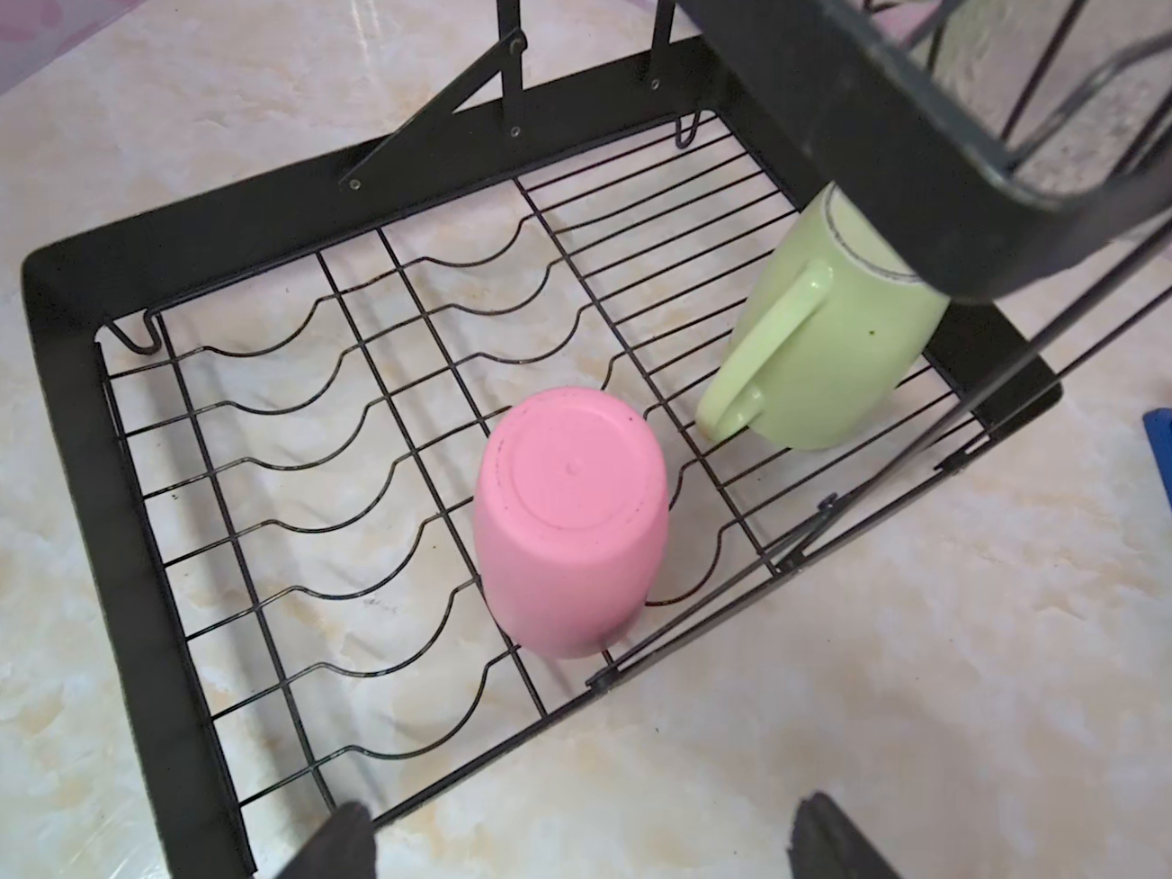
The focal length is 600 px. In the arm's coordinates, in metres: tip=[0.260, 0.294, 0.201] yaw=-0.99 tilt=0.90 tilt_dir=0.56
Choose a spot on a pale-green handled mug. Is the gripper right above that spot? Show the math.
Pale-green handled mug: at (833, 348)
Going straight down, the gripper lands at: (559, 806)
Offset right in the image ~ 0.111 m
Offset up in the image ~ 0.162 m
Image right, in the arm's axes = (cos(yaw), sin(yaw)) = (cos(-0.99), sin(-0.99)) = (0.549, -0.836)
Image up, in the arm's axes = (-sin(yaw), cos(yaw)) = (0.836, 0.549)
Move = offset right * image right + offset up * image up = 0.111 * (0.549, -0.836) + 0.162 * (0.836, 0.549) = (0.196, -0.004) m
Target = tip + move = (0.260, 0.294) + (0.196, -0.004) = (0.456, 0.290) m
Distance to move = sqrt(0.196**2 + (-0.004)**2) = 0.196 m
Lined up (within 0.02 m)? 0.196 >= 0.02, so no
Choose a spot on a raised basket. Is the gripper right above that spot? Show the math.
Raised basket: at (842, 105)
Going straight down, the gripper lands at: (559, 806)
Offset right in the image ~ 0.039 m
Offset up in the image ~ 0.092 m
Image right, in the arm's axes = (cos(yaw), sin(yaw)) = (cos(-0.99), sin(-0.99)) = (0.549, -0.836)
Image up, in the arm's axes = (-sin(yaw), cos(yaw)) = (0.836, 0.549)
Move = offset right * image right + offset up * image up = 0.039 * (0.549, -0.836) + 0.092 * (0.836, 0.549) = (0.098, 0.018) m
Target = tip + move = (0.260, 0.294) + (0.098, 0.018) = (0.358, 0.312) m
Distance to move = sqrt(0.098**2 + 0.018**2) = 0.100 m
Lined up (within 0.02 m)? 0.100 >= 0.02, so no
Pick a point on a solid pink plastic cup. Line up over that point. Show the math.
Solid pink plastic cup: at (568, 516)
Going straight down, the gripper lands at: (559, 806)
Offset right in the image ~ 0.000 m
Offset up in the image ~ 0.077 m
Image right, in the arm's axes = (cos(yaw), sin(yaw)) = (cos(-0.99), sin(-0.99)) = (0.549, -0.836)
Image up, in the arm's axes = (-sin(yaw), cos(yaw)) = (0.836, 0.549)
Move = offset right * image right + offset up * image up = 0.000 * (0.549, -0.836) + 0.077 * (0.836, 0.549) = (0.064, 0.042) m
Target = tip + move = (0.260, 0.294) + (0.064, 0.042) = (0.324, 0.336) m
Distance to move = sqrt(0.064**2 + 0.042**2) = 0.077 m
Lined up already (within 0.02 m)? 0.077 >= 0.02, so no
